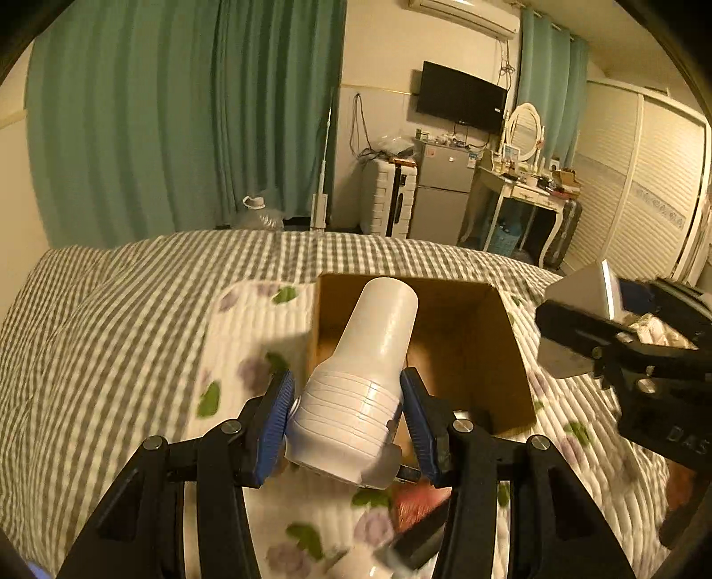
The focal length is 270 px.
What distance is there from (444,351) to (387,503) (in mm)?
220

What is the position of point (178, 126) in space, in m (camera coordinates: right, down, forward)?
(-0.955, -1.018, 1.092)

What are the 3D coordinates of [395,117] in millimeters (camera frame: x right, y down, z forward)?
(363, -1376, 1650)

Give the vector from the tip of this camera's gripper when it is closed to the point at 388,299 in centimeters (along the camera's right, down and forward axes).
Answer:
(2.1, -3.7, 0.2)

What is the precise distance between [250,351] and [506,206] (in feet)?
7.87

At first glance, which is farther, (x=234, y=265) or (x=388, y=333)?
(x=234, y=265)

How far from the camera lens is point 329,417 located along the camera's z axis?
0.09 m

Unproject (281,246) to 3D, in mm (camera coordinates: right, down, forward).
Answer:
(-122, -110, 498)

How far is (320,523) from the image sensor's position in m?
0.21

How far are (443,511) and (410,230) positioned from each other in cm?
182.9

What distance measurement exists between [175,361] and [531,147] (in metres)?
2.65

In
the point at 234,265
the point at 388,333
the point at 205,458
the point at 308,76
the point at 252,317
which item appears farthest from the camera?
the point at 308,76

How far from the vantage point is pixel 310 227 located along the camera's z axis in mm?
2051

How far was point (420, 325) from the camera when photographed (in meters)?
0.37

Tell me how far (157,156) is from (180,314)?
48.28 inches

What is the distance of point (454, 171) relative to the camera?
5.219 feet

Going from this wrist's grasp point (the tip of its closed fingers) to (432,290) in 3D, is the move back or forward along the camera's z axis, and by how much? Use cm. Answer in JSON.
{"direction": "forward", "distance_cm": 18.5}

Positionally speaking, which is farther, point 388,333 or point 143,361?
point 143,361

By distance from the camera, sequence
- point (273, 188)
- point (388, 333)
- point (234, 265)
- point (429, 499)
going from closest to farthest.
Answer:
point (388, 333) → point (429, 499) → point (234, 265) → point (273, 188)

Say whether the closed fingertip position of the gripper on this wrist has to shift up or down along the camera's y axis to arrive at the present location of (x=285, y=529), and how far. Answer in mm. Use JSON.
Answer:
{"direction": "down", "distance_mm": 188}

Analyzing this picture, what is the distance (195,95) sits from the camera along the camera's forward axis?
117.5cm

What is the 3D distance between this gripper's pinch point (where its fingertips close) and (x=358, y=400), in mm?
37

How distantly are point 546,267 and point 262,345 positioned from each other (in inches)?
103.18

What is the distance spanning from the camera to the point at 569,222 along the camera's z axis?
1.71 metres

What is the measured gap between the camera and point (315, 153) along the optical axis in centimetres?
185.6

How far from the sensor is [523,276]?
19.56 inches
